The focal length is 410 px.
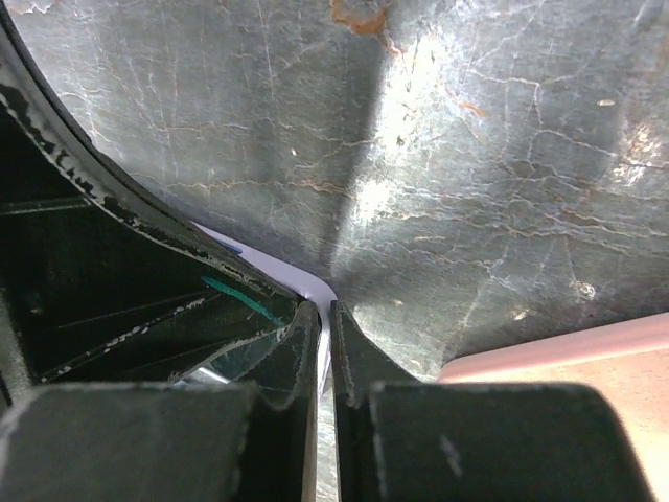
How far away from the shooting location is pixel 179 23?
134mm

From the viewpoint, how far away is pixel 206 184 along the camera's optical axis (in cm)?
16.2

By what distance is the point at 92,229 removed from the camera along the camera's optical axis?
9.1 cm

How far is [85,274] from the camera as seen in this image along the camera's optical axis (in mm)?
96

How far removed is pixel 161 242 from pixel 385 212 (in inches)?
2.64

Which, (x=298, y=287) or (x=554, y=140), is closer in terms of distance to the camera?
(x=554, y=140)

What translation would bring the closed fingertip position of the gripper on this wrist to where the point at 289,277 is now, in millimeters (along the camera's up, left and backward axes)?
(11, 15, -7)

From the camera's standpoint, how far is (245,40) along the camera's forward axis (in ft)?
0.413

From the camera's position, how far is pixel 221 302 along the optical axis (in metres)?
0.125

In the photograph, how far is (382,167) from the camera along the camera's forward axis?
0.124m

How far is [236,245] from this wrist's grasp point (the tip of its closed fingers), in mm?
47

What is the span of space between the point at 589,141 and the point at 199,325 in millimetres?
116

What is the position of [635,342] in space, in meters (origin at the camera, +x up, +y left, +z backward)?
(-0.024, -0.079, -0.106)

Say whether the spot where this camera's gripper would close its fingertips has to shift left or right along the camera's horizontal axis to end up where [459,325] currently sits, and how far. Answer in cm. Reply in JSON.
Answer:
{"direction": "right", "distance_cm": 4.4}

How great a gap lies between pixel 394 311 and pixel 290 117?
75 millimetres

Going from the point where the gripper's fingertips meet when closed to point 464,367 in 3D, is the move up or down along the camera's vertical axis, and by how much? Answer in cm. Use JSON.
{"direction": "down", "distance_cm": 1.8}

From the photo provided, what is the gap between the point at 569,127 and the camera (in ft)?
0.318

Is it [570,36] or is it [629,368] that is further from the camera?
[629,368]

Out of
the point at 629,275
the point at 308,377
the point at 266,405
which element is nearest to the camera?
the point at 266,405

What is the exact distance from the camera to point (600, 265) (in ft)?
0.352

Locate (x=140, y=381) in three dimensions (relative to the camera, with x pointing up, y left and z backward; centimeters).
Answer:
(-3.7, 5.4, -11.5)

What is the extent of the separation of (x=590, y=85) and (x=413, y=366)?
0.106m

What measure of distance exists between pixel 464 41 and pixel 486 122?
0.020 meters

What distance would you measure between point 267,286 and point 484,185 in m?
0.072

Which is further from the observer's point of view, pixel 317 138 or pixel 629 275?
pixel 317 138

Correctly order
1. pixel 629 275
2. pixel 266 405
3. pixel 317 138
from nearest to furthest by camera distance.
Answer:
pixel 266 405 < pixel 629 275 < pixel 317 138

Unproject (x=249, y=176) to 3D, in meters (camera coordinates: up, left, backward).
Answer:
(0.028, 0.030, -0.149)
